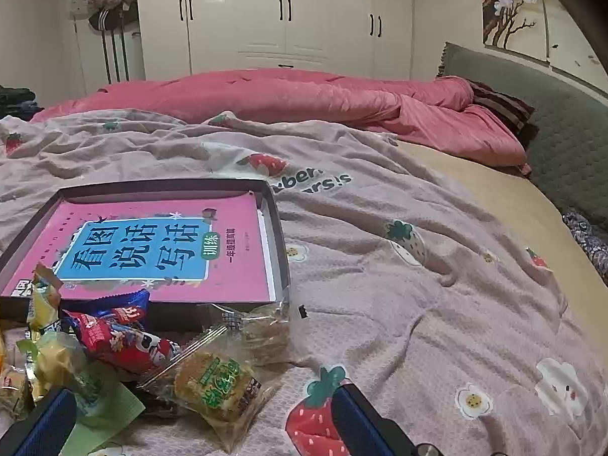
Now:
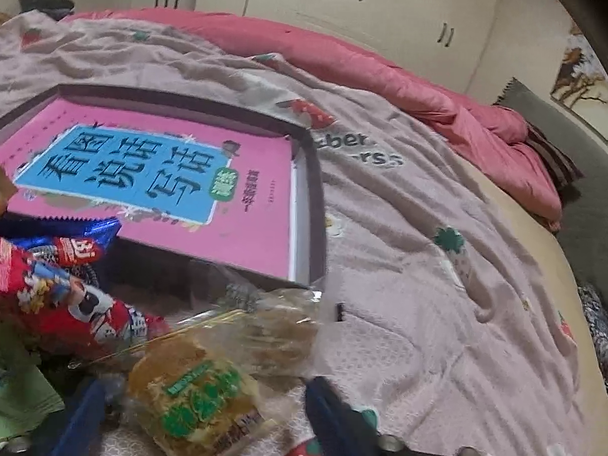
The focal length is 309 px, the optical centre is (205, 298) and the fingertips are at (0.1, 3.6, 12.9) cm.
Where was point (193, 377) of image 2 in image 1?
[211, 370]
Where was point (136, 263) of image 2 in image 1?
[158, 316]
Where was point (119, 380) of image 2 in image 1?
[169, 387]
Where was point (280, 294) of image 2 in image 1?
[257, 311]
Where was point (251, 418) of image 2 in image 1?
[253, 384]
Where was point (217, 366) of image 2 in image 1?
[223, 361]
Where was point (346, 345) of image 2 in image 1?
[321, 334]
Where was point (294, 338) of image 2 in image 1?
[272, 335]
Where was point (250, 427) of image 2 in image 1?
[255, 391]
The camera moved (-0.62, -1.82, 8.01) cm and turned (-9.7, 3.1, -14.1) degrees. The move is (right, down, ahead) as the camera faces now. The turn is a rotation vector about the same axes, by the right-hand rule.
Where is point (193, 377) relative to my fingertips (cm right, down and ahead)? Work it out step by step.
Match in image 1: (211, 370)
Lens distortion: small
Without the rotation = (211, 370) rotated by (9.7, -3.1, 14.1) degrees = (183, 314)
Parallax in y = 314 - 377 = -63 px
Pixels from centre = 314 - 298 = 16 px
Depth = (focal length * move down - pixels from centre * move ahead) / parallax = (309 * (-1.82) - 16 * 8.01) / (-63) = (-562.38 - 128.16) / (-63) = -690.54 / (-63) = 11.0 cm
Right of the camera = (x - centre x) * depth / focal length = (193 - 205) * 11.0 / 309 = -0.4 cm
Down from the camera = (y - centre y) * depth / focal length = (377 - 298) * 11.0 / 309 = 2.8 cm
From the fingertips = (right, down, depth) - fingertips = (-0.4, 2.8, 11.0) - (0.1, 3.6, 12.9) = (-0.5, -0.8, -1.9) cm
Between the fingers? maybe
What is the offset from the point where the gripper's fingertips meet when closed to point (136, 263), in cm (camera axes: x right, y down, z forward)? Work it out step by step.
Match in image 1: (158, 316)
Lens distortion: too large to triangulate
Depth by eye: about 15.9 cm
Right of the camera = (x - centre x) * depth / focal length = (136 - 205) * 15.9 / 309 = -3.6 cm
Down from the camera = (y - centre y) * depth / focal length = (263 - 298) * 15.9 / 309 = -1.8 cm
From the fingertips = (right, down, depth) - fingertips = (-3.6, -1.8, 15.9) - (0.1, 3.6, 12.9) = (-3.7, -5.4, 3.0) cm
Between the fingers? no
